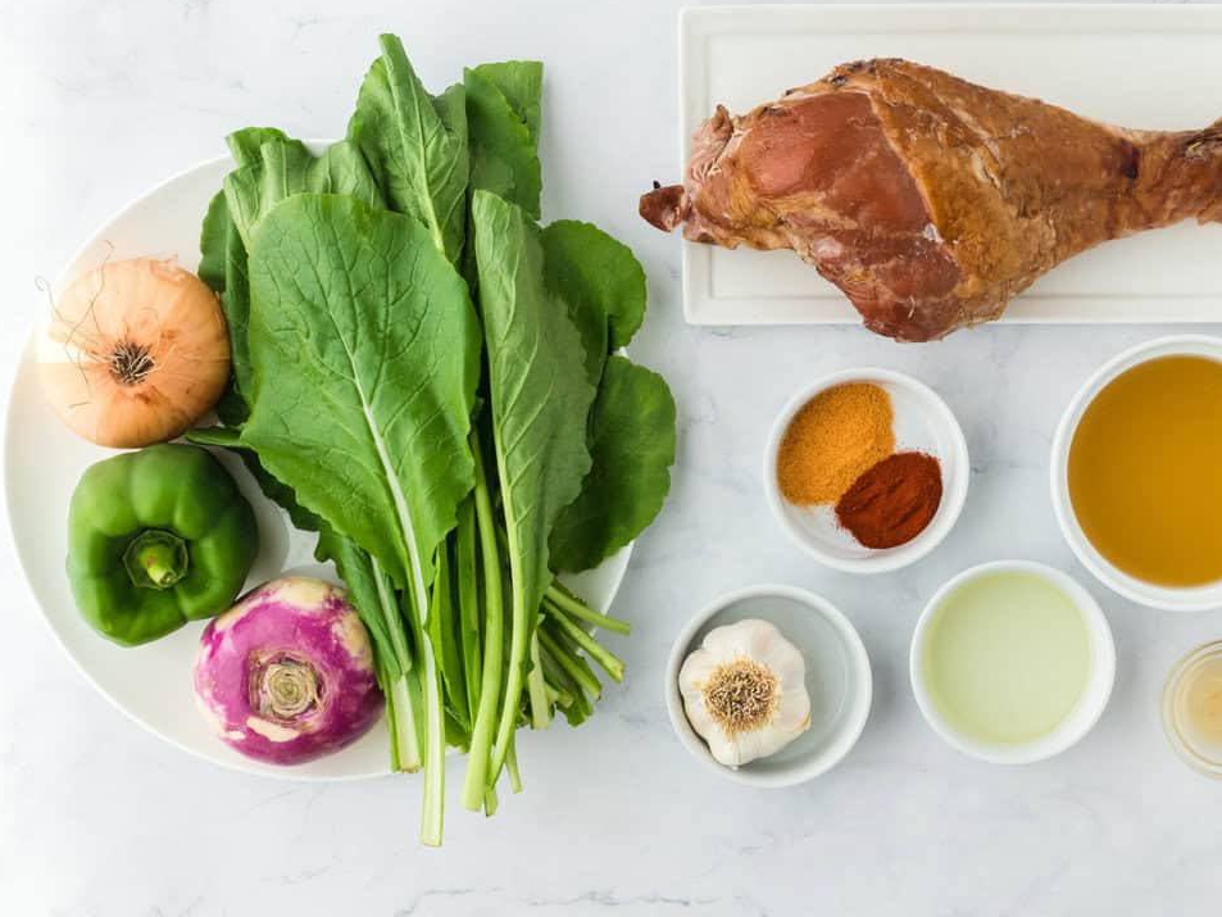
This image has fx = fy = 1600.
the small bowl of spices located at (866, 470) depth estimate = 73 centimetres
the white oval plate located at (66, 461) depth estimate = 72 centimetres
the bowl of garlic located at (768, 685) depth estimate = 70 centimetres
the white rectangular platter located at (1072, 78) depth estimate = 73 centimetres
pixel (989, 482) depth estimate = 75 centimetres
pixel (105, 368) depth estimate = 67 centimetres
